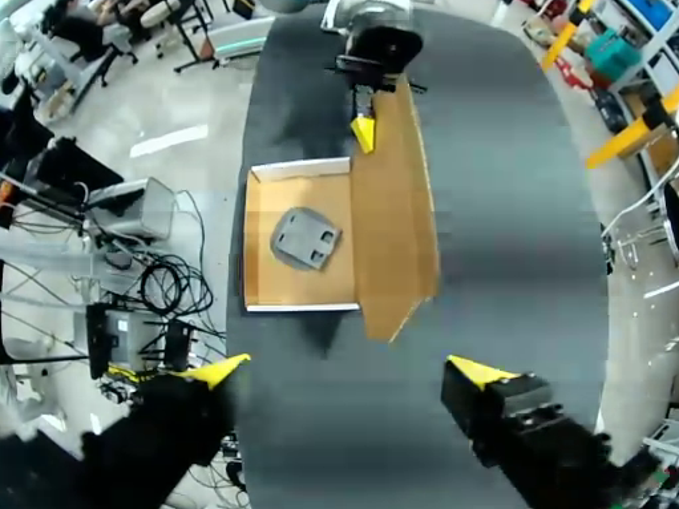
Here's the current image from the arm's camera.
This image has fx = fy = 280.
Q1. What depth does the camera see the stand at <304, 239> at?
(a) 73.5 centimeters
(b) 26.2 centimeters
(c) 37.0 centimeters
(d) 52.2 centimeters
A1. (c) 37.0 centimeters

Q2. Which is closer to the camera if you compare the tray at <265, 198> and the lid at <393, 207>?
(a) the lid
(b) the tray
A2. (a) the lid

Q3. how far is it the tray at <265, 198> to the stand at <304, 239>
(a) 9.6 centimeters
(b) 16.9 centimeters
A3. (a) 9.6 centimeters

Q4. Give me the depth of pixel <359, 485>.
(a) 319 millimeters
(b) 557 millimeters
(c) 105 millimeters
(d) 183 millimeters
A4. (a) 319 millimeters

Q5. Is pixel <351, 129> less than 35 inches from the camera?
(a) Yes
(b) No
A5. (a) Yes

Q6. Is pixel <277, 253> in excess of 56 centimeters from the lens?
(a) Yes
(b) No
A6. (b) No

